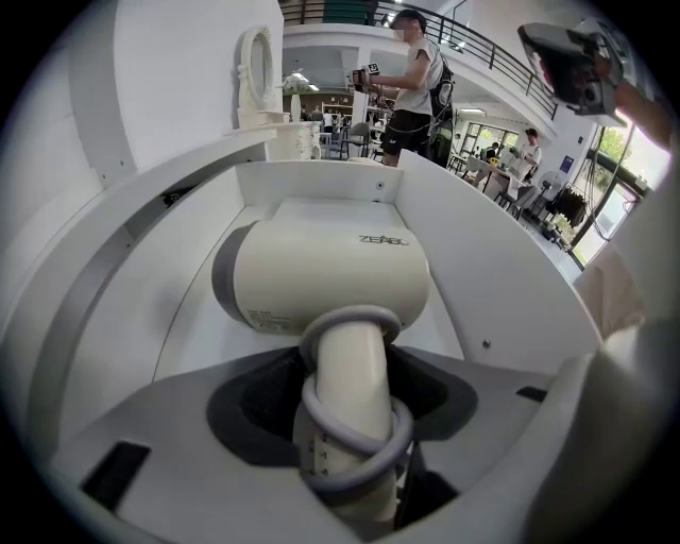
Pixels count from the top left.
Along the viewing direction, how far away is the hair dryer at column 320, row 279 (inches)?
2.9 in
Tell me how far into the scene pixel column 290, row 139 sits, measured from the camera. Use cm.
76.5 cm
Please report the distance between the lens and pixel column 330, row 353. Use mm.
67 mm
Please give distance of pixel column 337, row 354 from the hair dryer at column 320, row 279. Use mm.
34 mm
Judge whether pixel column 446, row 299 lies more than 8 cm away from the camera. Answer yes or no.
yes
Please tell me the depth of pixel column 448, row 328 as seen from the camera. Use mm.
126 mm
